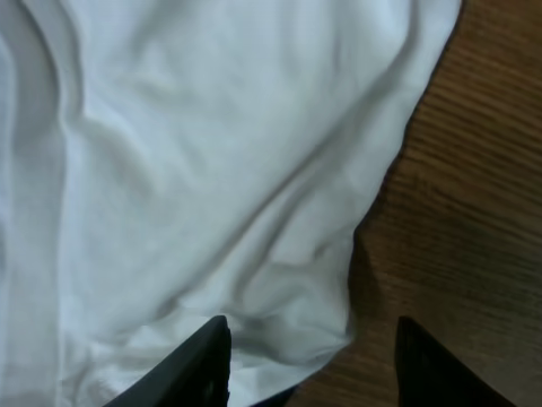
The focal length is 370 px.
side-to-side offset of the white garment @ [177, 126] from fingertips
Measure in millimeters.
For the white garment @ [177, 126]: 46 mm to the left.
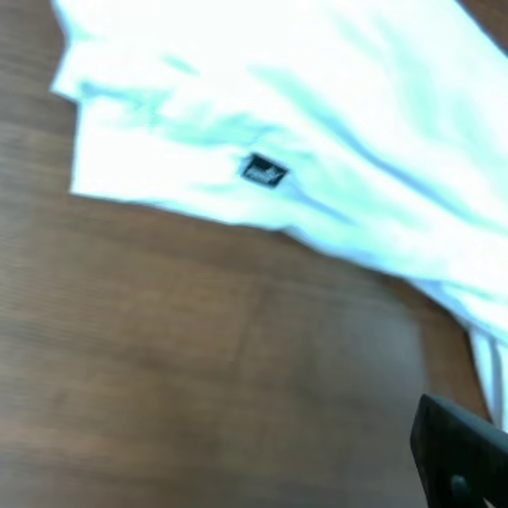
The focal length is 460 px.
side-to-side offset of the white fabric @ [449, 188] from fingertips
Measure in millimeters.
For the white fabric @ [449, 188]: 108 mm to the right.
